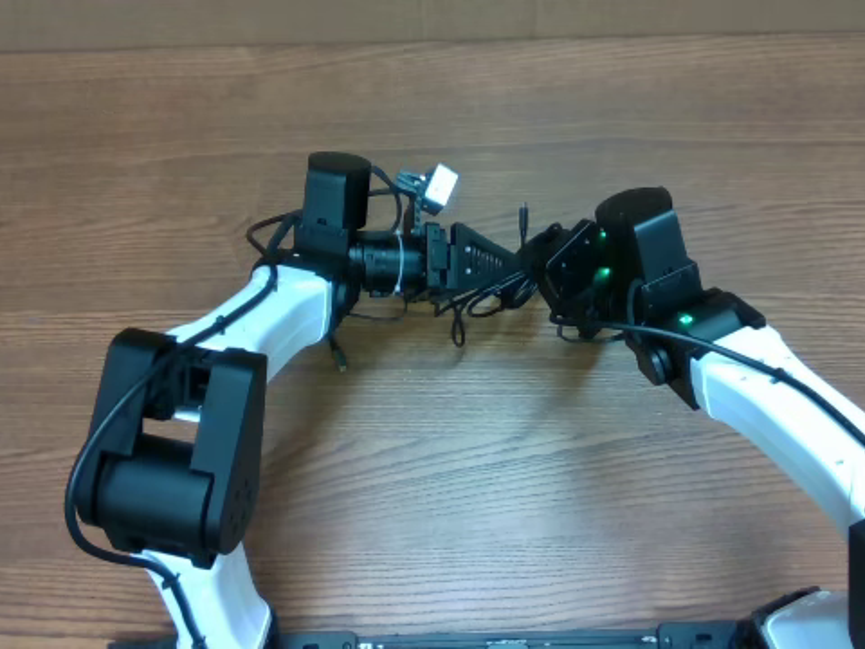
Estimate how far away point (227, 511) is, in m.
0.486
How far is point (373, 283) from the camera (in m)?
0.781
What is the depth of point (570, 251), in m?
0.739
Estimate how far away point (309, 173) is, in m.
0.713
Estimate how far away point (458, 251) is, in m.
0.782
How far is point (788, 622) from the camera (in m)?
0.636
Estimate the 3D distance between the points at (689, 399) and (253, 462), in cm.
31.8
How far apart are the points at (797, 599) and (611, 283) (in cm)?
30.6
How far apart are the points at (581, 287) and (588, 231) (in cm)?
5.3
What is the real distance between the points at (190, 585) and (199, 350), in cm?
16.2
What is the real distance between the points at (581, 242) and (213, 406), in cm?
38.2
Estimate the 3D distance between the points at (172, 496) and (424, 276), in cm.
34.9
